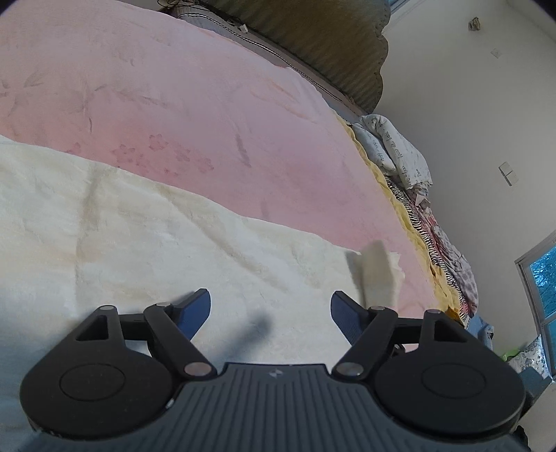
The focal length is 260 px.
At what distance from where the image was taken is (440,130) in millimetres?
1639

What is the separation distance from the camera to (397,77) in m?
1.72

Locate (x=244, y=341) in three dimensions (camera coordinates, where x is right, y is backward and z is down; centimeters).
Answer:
(-1.9, -15.4, 6.8)

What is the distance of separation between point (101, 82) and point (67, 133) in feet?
0.29

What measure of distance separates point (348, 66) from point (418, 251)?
4.999 feet

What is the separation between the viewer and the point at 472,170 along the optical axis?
147.6 cm

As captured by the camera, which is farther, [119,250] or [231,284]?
[231,284]

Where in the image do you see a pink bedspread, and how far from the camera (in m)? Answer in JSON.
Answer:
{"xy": [174, 104], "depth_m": 0.241}

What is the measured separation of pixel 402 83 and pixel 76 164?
2.45 meters

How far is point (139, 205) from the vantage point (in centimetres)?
14.5

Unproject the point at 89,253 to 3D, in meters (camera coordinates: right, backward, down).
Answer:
(-0.097, -0.111, 0.010)

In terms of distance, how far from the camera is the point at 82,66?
174mm

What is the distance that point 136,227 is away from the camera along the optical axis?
0.454 feet

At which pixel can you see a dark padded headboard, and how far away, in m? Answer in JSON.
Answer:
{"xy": [330, 38], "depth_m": 1.247}

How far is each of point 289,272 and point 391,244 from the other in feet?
0.98

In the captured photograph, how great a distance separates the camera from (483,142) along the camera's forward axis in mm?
1381

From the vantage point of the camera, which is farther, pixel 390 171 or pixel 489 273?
pixel 489 273

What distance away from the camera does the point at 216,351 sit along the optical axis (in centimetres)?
13.8

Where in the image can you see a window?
(542, 278)

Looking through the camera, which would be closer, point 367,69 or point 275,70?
point 275,70
